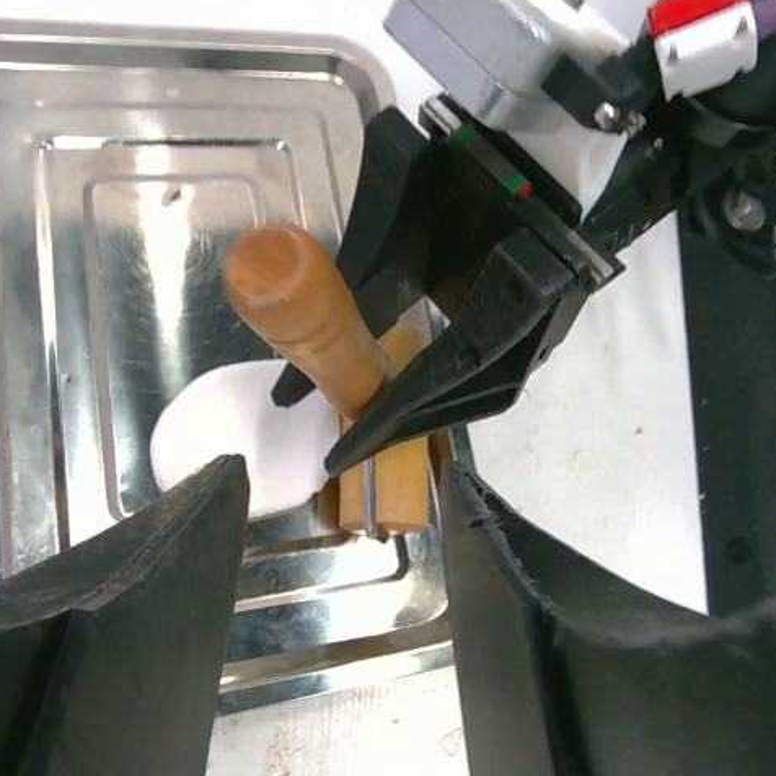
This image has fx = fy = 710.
Splitting the photo down the middle, which half would be wrong to throw away if the thin white roundish dumpling wrapper is needed, right or left?
left
In a y-up frame laid over the photo, is the y component of the offset vector from the thin white roundish dumpling wrapper toward the brown wooden knob handle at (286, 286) positive or negative?
positive
With the camera turning leftward, would whatever is at the centre of the current view leave the shot earlier or later than the metal tray at (98, 147)?
earlier
Would nudging the thin white roundish dumpling wrapper a little to the right in the camera's view make the gap between the thin white roundish dumpling wrapper and the gripper larger or smaller?
smaller
Sorting objects by depth in ascending order, with depth measured from the camera, which comes first, the brown wooden knob handle or the thin white roundish dumpling wrapper?
the brown wooden knob handle
